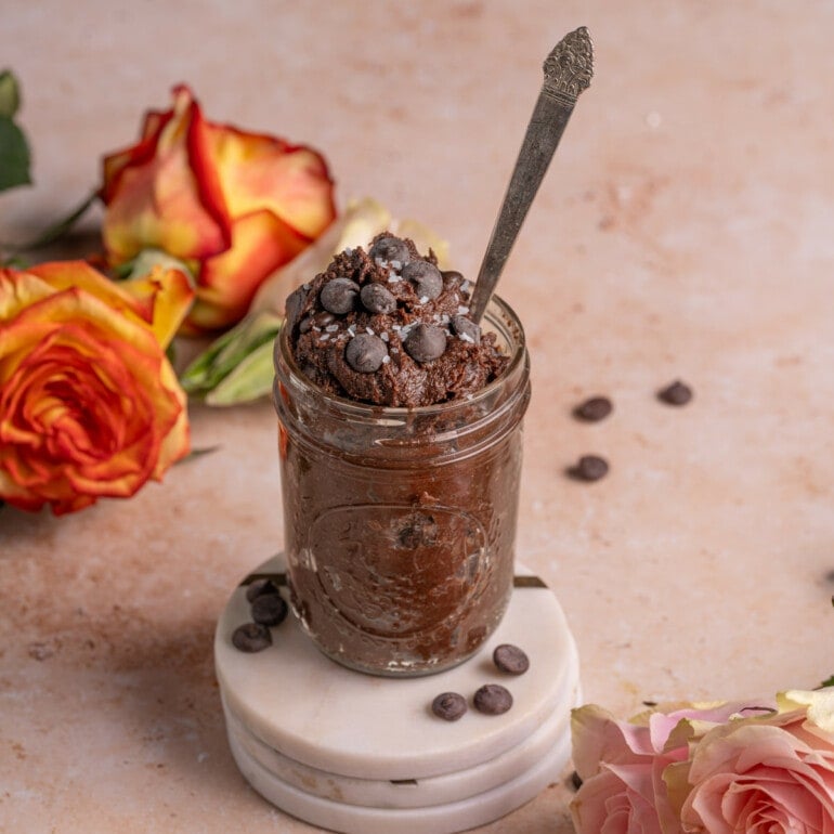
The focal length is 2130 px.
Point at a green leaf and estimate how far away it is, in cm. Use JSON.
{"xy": [230, 352], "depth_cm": 74.6}
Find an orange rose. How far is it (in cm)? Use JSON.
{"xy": [213, 205], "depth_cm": 74.5}
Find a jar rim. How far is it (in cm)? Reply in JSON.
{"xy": [403, 412], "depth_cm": 54.6}
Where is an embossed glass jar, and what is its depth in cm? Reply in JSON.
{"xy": [401, 516], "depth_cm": 56.5}
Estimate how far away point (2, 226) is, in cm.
85.1
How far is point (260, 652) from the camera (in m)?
0.614
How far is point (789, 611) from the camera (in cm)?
66.7
